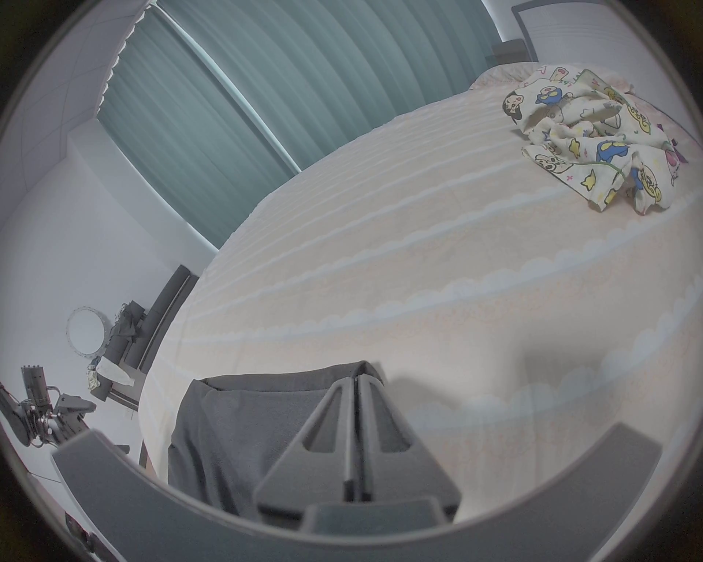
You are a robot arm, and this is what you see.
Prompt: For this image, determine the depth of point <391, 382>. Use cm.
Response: ~11.2 cm

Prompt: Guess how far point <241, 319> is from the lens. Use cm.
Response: ~27.3 cm

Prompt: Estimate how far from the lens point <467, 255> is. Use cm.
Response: ~13.6 cm

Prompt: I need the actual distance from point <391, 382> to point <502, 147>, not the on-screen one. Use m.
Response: ~0.335 m

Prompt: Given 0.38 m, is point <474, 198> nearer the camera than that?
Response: yep

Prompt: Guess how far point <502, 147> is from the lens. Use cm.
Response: ~19.4 cm

